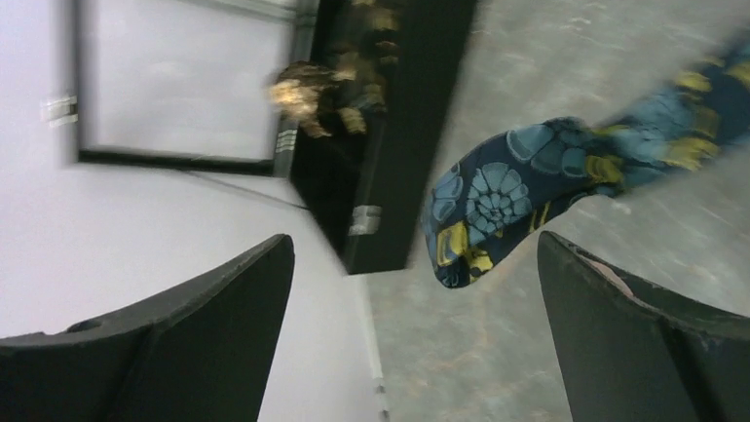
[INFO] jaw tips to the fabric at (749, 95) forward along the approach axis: 82 mm
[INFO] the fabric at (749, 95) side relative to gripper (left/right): right
